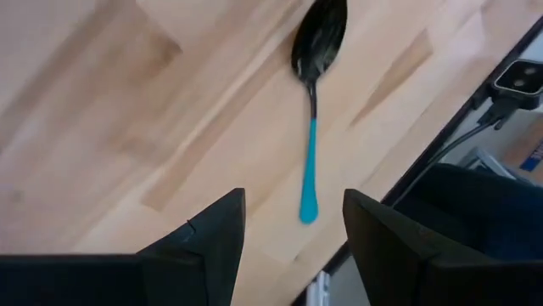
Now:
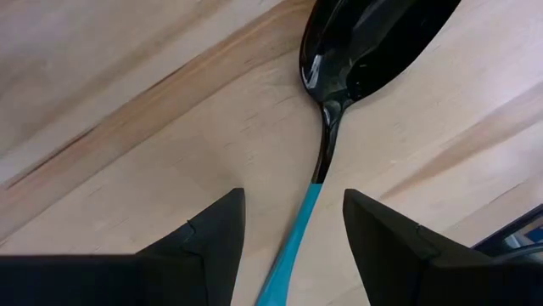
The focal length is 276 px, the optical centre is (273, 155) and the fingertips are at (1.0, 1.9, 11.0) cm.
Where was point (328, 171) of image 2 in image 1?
[317, 113]
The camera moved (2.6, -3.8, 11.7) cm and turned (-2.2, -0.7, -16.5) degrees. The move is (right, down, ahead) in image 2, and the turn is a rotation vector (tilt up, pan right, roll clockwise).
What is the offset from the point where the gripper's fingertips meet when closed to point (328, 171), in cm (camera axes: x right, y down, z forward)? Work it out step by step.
Match in image 1: (317, 113)
Lens distortion: small
Corrected for the turn = (317, 113) rotated by (2.2, 0.7, 16.5) degrees = (332, 117)
Parallax in y = 117 - 171 = -54 px
Pixels from centre = 117 - 155 = -38 px
Depth = (focal length * move down - pixels from centre * move ahead) / parallax = (276 * (-3.8) - (-38) * 11.7) / (-54) = (-1048.8 - (-444.6)) / (-54) = -604.2 / (-54) = 11.2 cm
Right of the camera = (x - centre x) * depth / focal length = (328 - 273) * 11.2 / 276 = 2.2 cm
Down from the camera = (y - centre y) * depth / focal length = (171 - 155) * 11.2 / 276 = 0.6 cm
Offset = (right, down, depth) - fingertips = (2.2, 0.6, 11.2) - (1.0, 1.9, 11.0) = (1.2, -1.3, 0.2) cm
If I closed now, would that point be between the fingertips? maybe
